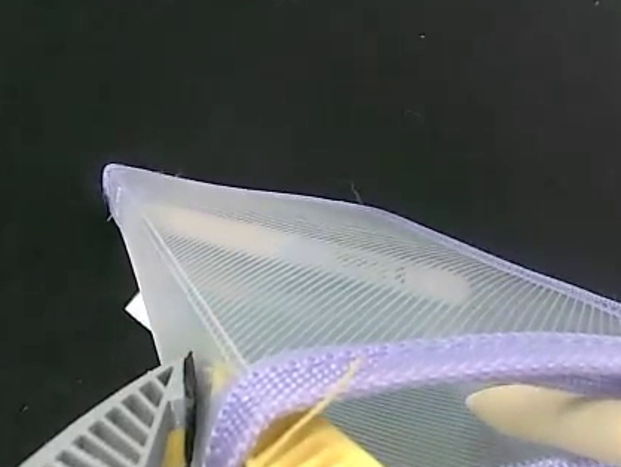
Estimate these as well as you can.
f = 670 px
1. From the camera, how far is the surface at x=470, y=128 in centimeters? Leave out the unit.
35.7
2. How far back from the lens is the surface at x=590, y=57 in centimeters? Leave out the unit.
39.4
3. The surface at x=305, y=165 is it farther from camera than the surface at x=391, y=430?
yes
